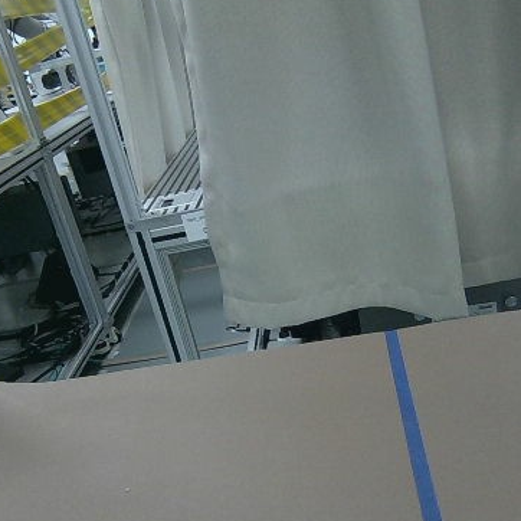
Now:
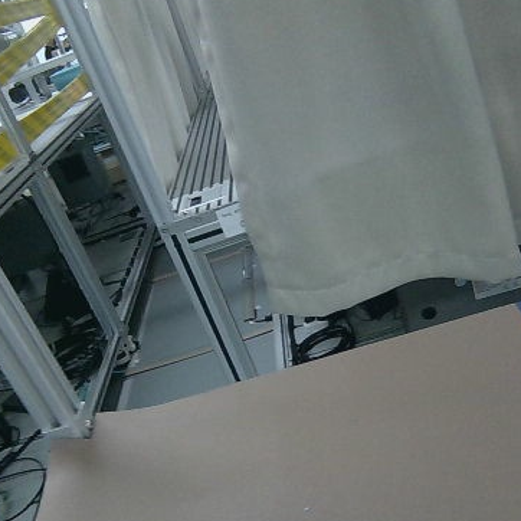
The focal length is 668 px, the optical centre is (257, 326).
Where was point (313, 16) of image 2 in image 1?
[291, 41]
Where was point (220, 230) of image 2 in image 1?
[184, 234]
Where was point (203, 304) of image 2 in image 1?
[160, 302]
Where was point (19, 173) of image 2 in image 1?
[26, 156]
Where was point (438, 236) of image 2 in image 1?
[391, 268]
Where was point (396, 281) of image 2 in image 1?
[348, 305]
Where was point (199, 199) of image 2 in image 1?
[171, 201]
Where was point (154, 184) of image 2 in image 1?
[126, 182]
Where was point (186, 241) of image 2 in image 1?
[150, 239]
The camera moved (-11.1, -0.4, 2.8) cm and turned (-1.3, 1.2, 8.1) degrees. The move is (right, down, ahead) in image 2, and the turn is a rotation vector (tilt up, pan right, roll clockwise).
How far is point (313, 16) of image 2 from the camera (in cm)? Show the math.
Same point in image 1: (291, 41)
Lens distortion: small
Corrected for the turn = (291, 41) rotated by (1.3, -1.2, -8.1) degrees = (235, 22)
Parallax in x = 235 - 313 = -78 px
Pixels from centre = 235 - 257 = -22 px
Depth = (focal length * move right - pixels from centre * move ahead) / parallax = (668 * (-11.1) - (-22) * 2.8) / (-78) = (-7414.8 - (-61.6)) / (-78) = -7353.2 / (-78) = 94.3 cm
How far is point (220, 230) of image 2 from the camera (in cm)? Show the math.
Same point in image 1: (184, 234)
Lens distortion: small
Corrected for the turn = (184, 234) rotated by (1.3, -1.2, -8.1) degrees = (156, 231)
Parallax in x = 156 - 220 = -64 px
Pixels from centre = 156 - 257 = -101 px
Depth = (focal length * move right - pixels from centre * move ahead) / parallax = (668 * (-11.1) - (-101) * 2.8) / (-64) = (-7414.8 - (-282.8)) / (-64) = -7132 / (-64) = 111.4 cm
